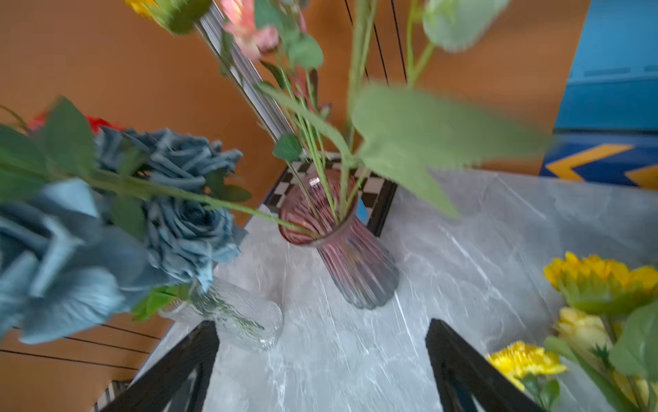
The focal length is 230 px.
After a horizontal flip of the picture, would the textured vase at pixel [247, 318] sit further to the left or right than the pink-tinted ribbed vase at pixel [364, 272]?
Right
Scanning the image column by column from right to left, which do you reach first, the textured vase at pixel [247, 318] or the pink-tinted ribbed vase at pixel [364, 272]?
The pink-tinted ribbed vase
